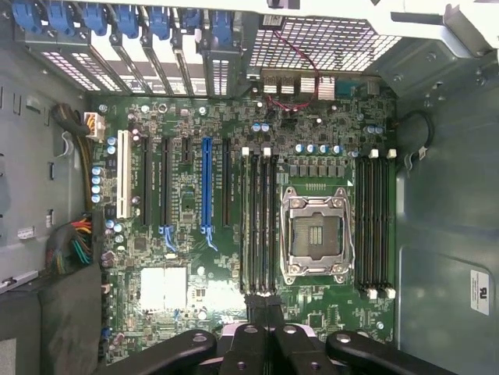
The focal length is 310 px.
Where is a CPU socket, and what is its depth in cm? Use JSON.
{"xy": [316, 233], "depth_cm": 32.9}
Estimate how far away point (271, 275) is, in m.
0.32
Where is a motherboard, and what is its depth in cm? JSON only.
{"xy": [231, 199], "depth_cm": 32.3}
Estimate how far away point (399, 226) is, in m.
0.34
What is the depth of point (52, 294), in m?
0.21
